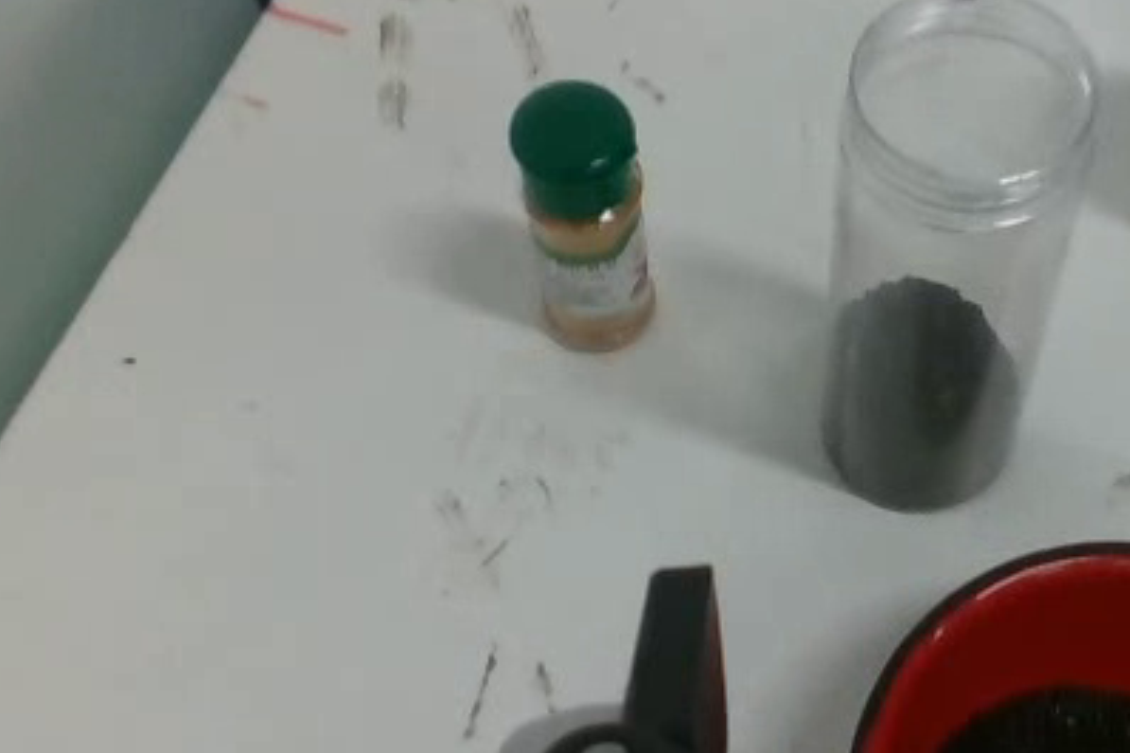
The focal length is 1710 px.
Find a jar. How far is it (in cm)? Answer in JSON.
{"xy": [972, 83], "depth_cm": 41.9}
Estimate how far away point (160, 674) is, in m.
0.519
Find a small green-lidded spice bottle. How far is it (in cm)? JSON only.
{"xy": [569, 126], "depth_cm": 50.1}
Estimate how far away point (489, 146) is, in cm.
62.0
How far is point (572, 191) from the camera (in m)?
0.501
